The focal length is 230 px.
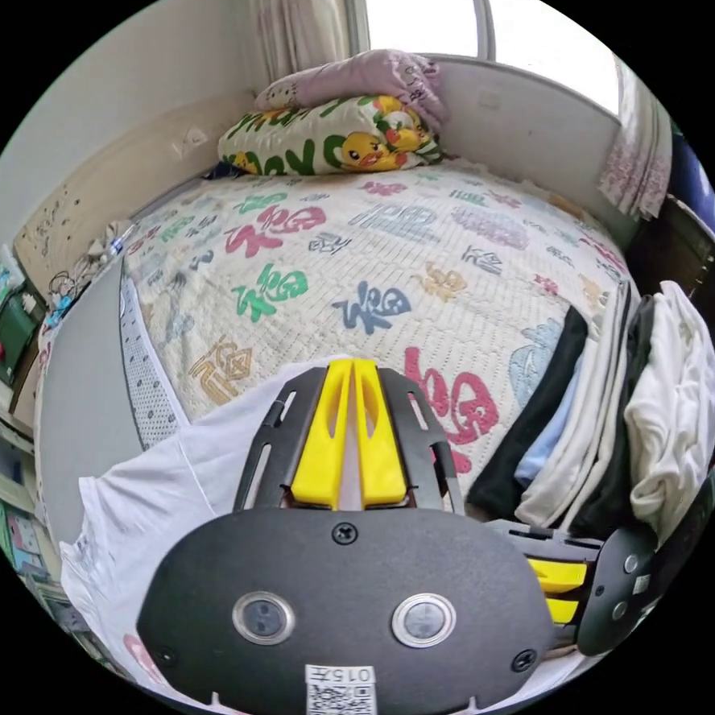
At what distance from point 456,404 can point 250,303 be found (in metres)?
0.334

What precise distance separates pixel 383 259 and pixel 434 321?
157mm

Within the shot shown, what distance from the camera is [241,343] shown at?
0.962 feet

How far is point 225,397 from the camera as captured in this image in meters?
0.251

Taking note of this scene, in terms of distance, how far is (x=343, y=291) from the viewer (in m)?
0.337

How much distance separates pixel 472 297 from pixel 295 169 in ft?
3.074

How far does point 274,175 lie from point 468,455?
1.234 metres

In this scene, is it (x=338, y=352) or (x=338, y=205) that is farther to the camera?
(x=338, y=205)

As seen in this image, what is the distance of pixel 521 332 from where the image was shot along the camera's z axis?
289 millimetres

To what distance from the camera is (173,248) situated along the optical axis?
519 millimetres

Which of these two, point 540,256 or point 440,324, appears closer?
point 440,324

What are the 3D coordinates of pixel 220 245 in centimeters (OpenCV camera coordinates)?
(-33.9, -27.9, 45.7)

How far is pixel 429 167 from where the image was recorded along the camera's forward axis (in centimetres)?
77.8

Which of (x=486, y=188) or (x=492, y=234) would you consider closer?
(x=492, y=234)

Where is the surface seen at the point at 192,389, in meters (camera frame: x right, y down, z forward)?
(-0.224, 0.044, 0.257)

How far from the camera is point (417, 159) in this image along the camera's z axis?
2.554 feet

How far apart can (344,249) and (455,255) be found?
0.213 m

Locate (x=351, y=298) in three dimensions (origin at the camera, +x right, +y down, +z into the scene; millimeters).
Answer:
(-9, -88, 328)

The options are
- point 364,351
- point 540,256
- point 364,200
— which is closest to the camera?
point 364,351

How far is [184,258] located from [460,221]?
71.7cm

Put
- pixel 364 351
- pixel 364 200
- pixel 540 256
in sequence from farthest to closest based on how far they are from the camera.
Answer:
pixel 364 200, pixel 540 256, pixel 364 351

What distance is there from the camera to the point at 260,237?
0.450 metres

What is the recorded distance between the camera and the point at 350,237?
0.422m
